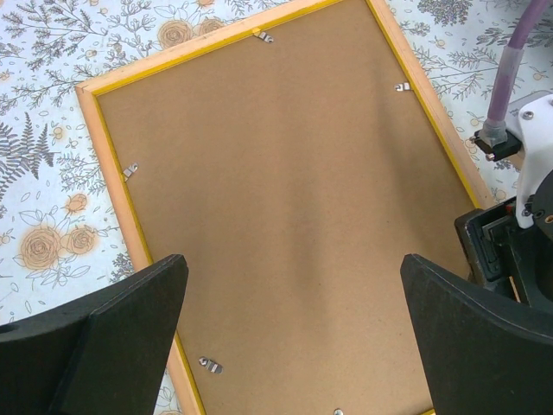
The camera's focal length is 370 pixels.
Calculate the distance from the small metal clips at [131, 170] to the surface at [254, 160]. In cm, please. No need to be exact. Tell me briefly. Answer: 13 centimetres or so.
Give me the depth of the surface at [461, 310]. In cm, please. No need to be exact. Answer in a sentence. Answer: The surface at [461, 310] sits about 9 centimetres away.
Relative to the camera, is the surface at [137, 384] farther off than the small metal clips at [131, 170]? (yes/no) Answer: no
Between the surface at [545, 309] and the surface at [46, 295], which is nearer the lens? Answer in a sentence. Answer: I'd say the surface at [545, 309].
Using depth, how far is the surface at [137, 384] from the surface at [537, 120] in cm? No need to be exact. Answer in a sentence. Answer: It's about 23 centimetres.
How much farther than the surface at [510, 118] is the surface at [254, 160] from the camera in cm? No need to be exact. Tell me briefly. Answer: 17 centimetres farther.
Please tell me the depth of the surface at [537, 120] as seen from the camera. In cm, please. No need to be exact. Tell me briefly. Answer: About 20 centimetres.
